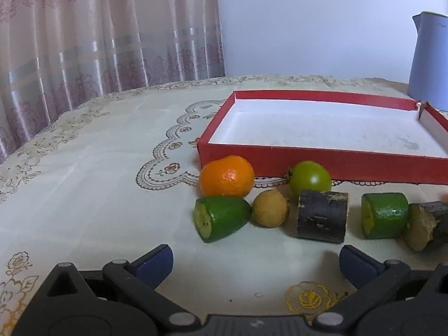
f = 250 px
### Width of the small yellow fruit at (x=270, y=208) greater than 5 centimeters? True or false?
False.

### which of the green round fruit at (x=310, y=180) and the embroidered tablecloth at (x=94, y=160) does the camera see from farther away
The embroidered tablecloth.

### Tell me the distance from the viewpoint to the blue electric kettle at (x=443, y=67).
About 39.8 centimeters.

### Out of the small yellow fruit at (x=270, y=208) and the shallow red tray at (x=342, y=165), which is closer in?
The small yellow fruit.

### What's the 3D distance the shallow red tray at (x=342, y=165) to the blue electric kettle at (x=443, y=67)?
About 45.3 centimeters.

